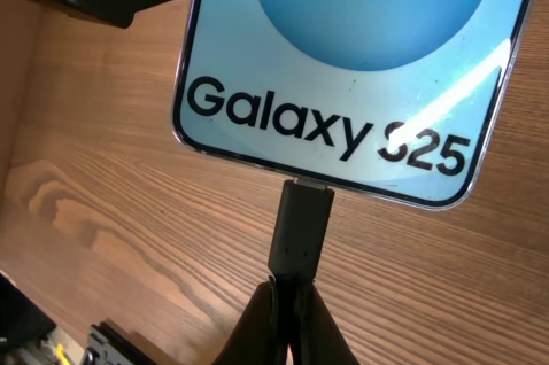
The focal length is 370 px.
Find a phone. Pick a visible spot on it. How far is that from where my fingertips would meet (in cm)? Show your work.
Where the fingertips would meet: at (287, 299), depth ≈ 9.5 cm
Phone: at (349, 51), depth ≈ 8.0 cm
Forward = object depth − fingertip depth = 8.0 − 9.5 = -1.5 cm
Right of the fingertips ≈ 1.3 cm
Down from the fingertips ≈ -5.9 cm
Straight-line distance = √(forward² + right² + down²) = √((-1.5)² + 1.3² + (-5.9)²) = 6.2 cm
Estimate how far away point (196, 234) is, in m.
0.448
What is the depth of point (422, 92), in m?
0.078
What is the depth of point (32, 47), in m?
0.732
